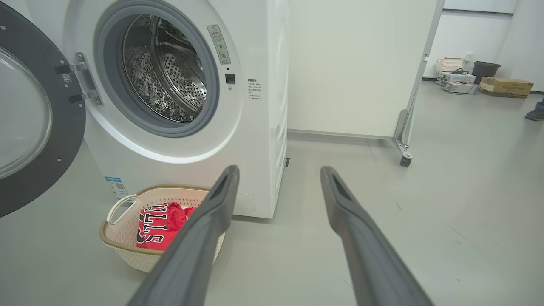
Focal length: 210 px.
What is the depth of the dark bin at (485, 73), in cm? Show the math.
True span ≈ 24.9 cm
Edges: (472, 71), (494, 75)
Span in pixels = √((494 − 472)² + (75 − 71)²) = 22 px
Distance from the camera = focal length × true span / span in pixels = 210 × 24.9 / 22 = 237.7 cm
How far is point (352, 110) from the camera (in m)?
1.094
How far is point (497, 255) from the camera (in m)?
0.590
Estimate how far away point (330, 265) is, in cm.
58.7
